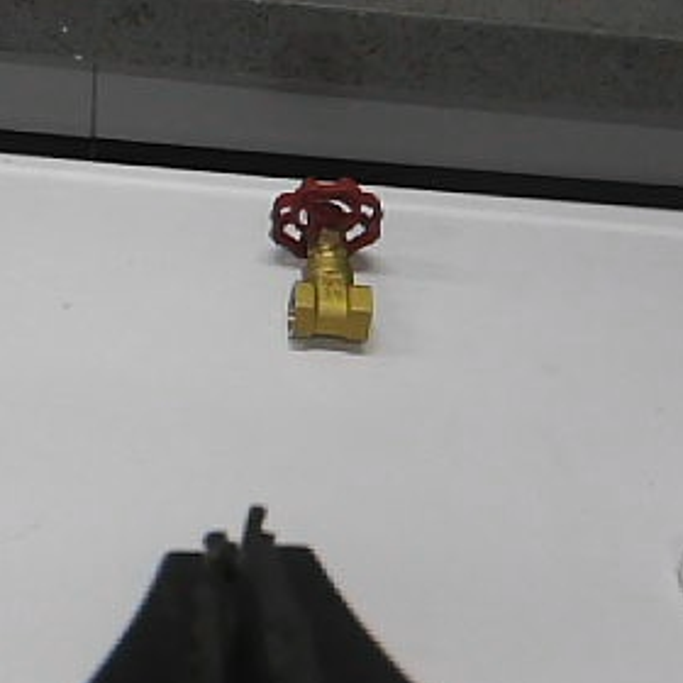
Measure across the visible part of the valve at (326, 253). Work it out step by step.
Actual size ≈ 7.1 cm
Endpoints: (326, 181), (326, 335)
Size in pixels = 335 − 181 = 154 px
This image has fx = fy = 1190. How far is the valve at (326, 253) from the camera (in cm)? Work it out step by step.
Distance from the camera = focal length × actual size ÷ size in pixels = 1190 × 7.1 ÷ 154 = 54.9 cm
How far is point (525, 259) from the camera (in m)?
0.585
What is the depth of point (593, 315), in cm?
55.8
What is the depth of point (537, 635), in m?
0.418
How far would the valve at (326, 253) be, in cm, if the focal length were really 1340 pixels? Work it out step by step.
Distance from the camera = focal length × actual size ÷ size in pixels = 1340 × 7.1 ÷ 154 = 61.8 cm
